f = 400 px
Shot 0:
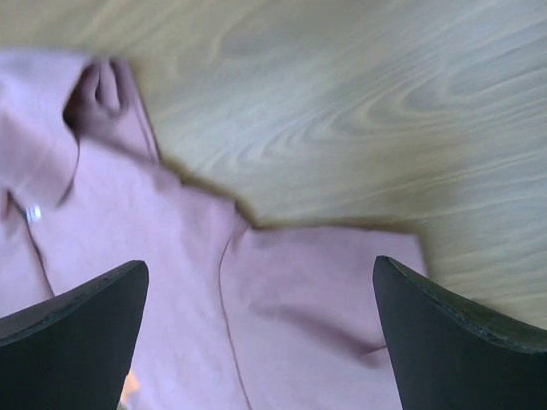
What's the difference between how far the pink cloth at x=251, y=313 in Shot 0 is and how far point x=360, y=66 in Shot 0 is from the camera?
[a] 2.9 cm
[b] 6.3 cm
b
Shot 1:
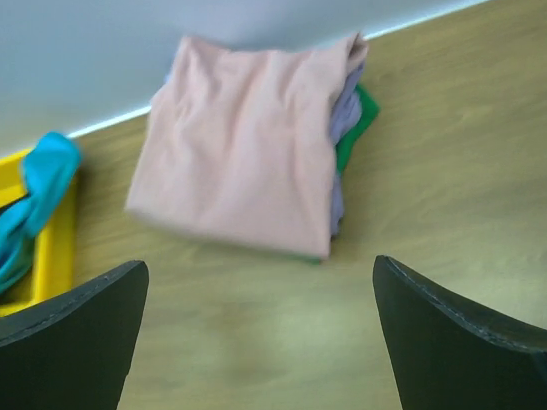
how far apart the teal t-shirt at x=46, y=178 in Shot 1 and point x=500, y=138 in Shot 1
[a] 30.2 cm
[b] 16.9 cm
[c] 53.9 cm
c
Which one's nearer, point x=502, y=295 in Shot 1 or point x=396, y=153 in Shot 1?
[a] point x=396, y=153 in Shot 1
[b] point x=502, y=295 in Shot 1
b
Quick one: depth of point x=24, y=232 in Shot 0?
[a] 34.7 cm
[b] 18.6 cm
a
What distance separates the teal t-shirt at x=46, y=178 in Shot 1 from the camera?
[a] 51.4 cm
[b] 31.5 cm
a
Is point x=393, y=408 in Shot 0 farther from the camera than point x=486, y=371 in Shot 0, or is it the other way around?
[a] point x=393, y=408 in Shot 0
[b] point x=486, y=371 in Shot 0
a
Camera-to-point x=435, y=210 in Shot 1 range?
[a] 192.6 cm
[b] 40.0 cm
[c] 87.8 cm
b
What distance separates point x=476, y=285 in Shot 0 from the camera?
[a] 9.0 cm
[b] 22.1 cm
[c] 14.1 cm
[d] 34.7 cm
b
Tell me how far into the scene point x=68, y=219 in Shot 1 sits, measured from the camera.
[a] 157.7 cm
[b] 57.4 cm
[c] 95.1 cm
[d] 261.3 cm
b
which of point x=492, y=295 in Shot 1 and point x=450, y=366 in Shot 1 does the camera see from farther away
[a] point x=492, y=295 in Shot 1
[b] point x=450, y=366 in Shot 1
a
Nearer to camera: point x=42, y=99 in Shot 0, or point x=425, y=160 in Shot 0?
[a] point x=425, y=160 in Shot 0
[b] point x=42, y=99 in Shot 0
a
